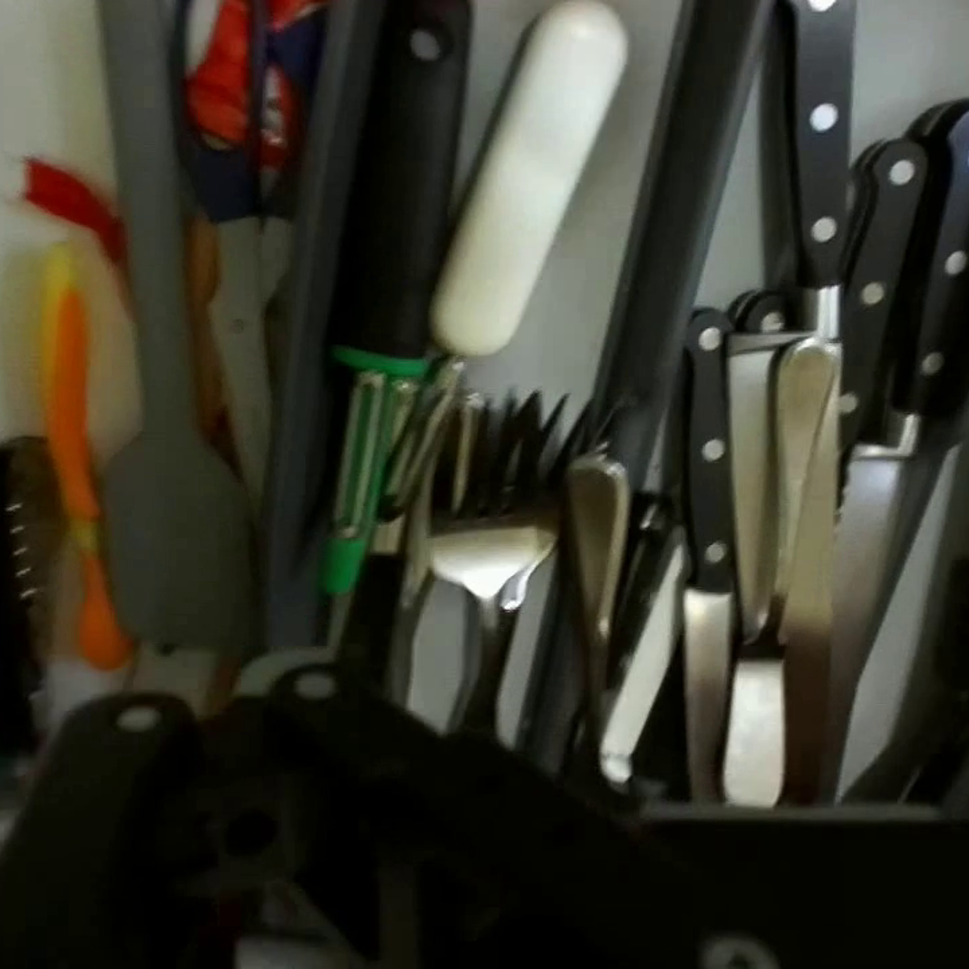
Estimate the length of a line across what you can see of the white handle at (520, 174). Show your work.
True size: about 3.0 cm
Endpoints: (482, 160), (571, 195)
Apparent size = sqrt((571 - 482)^2 + (195 - 160)^2) = 96 px
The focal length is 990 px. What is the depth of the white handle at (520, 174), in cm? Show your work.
Distance = focal length * true size / apparent size = 990 * 3.0 / 96 = 30.9 cm
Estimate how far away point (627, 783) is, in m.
0.41
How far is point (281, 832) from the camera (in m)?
0.12
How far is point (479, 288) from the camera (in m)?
0.32
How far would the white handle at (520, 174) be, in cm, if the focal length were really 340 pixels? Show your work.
Distance = focal length * true size / apparent size = 340 * 3.0 / 96 = 10.6 cm
